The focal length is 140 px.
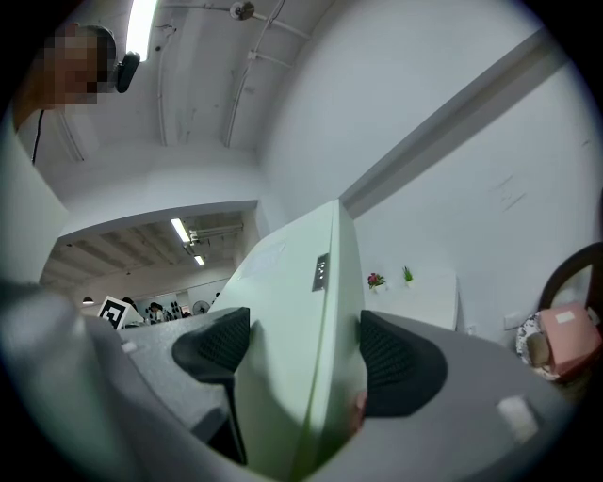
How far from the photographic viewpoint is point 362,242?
101.7 centimetres

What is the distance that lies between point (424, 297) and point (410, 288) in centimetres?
10.1

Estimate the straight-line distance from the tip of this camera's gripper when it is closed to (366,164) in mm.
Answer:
856

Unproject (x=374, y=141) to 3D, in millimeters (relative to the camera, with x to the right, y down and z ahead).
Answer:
(388, -536, 634)

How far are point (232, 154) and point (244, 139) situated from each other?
0.953 ft

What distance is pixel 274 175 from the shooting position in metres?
1.596

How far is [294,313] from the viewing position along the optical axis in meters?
0.089

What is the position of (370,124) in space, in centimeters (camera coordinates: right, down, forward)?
(37.6, -64.3, 61.7)

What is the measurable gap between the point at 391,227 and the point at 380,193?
23.0 centimetres

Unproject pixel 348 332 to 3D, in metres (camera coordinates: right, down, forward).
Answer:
(0.026, 0.054, 0.073)

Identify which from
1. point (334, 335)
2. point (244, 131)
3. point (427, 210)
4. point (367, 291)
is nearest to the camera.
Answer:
point (334, 335)

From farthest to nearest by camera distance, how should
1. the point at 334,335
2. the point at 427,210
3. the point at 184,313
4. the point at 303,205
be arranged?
the point at 184,313, the point at 303,205, the point at 427,210, the point at 334,335

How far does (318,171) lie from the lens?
1.022 m

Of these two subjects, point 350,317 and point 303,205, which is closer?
point 350,317

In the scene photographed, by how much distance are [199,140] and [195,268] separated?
5828 mm

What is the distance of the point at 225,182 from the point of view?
5.109 feet

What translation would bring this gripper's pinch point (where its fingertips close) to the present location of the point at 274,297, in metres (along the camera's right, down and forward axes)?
(-0.016, -0.007, 0.002)

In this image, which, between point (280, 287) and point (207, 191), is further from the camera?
point (207, 191)

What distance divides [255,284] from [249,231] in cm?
336.0

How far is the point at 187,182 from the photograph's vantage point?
1.317 meters

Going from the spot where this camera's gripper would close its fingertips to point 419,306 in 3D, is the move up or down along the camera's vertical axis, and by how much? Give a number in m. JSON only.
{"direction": "down", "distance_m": 0.354}

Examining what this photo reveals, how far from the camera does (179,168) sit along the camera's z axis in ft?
4.279

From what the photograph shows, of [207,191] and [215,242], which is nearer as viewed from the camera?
[207,191]

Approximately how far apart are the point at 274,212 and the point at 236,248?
3.966m

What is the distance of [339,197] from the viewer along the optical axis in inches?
36.69

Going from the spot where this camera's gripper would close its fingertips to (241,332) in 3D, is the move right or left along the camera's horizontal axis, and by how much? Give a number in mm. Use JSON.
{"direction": "left", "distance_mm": 33}

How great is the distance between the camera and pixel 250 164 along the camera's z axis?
1.842 meters
